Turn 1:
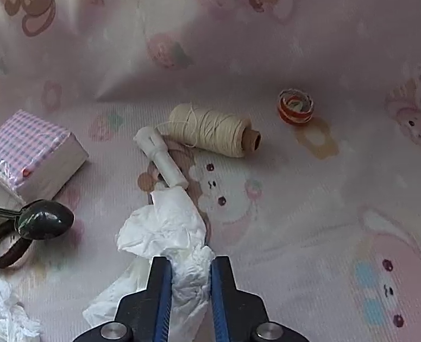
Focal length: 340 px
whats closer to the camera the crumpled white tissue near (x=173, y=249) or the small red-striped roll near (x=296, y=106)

Looks like the crumpled white tissue.

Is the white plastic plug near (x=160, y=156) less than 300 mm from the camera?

Yes.

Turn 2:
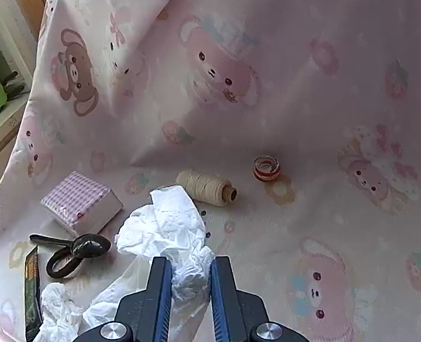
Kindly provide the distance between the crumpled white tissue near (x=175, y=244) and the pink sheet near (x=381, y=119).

Just about 204 mm.

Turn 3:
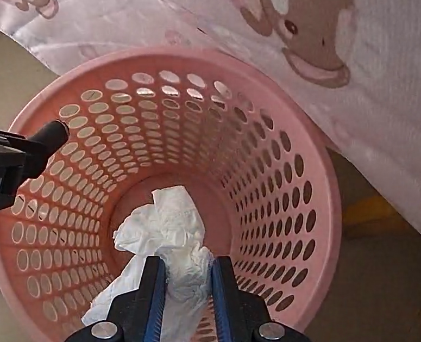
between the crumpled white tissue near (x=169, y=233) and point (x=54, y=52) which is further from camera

That would be point (x=54, y=52).

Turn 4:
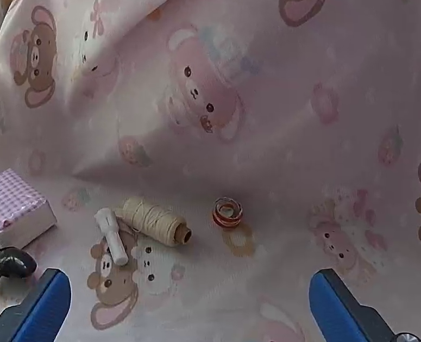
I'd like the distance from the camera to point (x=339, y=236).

About 248 mm from the camera.

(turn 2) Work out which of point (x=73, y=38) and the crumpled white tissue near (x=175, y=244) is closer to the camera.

Looks like the crumpled white tissue near (x=175, y=244).

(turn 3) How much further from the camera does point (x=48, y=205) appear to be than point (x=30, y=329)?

94 mm.

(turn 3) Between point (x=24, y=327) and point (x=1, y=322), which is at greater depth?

It would be point (x=1, y=322).

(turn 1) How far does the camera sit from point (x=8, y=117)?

241 mm or so.

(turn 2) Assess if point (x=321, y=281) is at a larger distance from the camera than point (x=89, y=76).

No.

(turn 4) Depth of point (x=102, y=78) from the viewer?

I'd say 262 mm.

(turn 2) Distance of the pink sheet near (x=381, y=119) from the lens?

It's roughly 245 mm from the lens.

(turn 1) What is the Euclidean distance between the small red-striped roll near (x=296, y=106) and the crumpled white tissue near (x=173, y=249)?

The distance is about 122 mm.

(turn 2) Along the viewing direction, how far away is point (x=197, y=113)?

Roughly 285 mm from the viewpoint.

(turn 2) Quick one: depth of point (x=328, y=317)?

Maybe 184 mm.

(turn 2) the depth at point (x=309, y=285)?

The depth is 205 mm.

